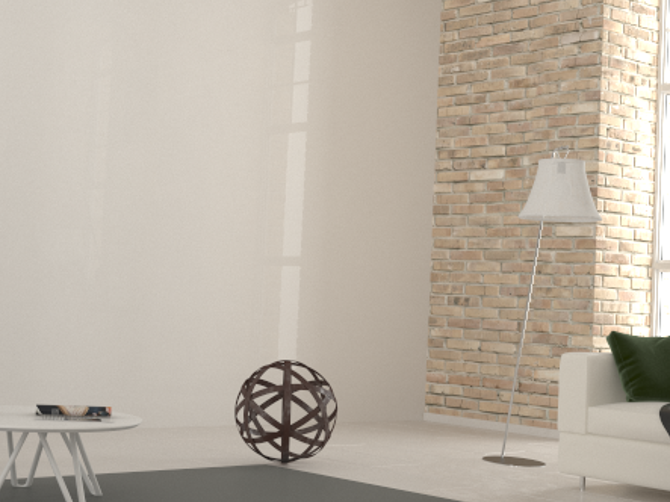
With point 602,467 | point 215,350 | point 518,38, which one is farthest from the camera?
point 518,38

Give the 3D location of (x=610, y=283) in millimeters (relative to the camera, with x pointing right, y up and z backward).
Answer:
(1893, -221, -9370)

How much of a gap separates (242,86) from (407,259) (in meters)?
1.98

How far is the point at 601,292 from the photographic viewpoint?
9312 mm

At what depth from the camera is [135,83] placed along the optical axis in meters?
8.61

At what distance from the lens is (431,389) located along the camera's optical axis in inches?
407

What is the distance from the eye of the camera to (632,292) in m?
9.55

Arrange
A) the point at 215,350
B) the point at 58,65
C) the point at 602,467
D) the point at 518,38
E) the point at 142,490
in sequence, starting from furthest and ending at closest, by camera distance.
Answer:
1. the point at 518,38
2. the point at 215,350
3. the point at 58,65
4. the point at 602,467
5. the point at 142,490

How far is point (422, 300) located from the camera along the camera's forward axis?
10.4 m

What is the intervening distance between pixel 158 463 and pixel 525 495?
1.87m

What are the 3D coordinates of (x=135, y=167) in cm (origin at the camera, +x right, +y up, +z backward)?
(-128, 54, -861)

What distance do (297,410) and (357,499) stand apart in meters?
3.61

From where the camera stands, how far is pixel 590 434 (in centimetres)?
665

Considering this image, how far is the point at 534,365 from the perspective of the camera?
9607 millimetres

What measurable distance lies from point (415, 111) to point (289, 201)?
4.73 ft

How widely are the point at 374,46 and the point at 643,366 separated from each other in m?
4.12

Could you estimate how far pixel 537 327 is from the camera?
31.5ft

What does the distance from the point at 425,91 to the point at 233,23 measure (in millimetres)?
1896

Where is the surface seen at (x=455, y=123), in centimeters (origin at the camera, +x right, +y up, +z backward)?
(92, 98, -1031)

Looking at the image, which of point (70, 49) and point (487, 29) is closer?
point (70, 49)

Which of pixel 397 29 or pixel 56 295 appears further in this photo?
pixel 397 29

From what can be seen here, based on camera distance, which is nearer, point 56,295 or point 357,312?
point 56,295

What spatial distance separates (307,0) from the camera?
9.59 meters
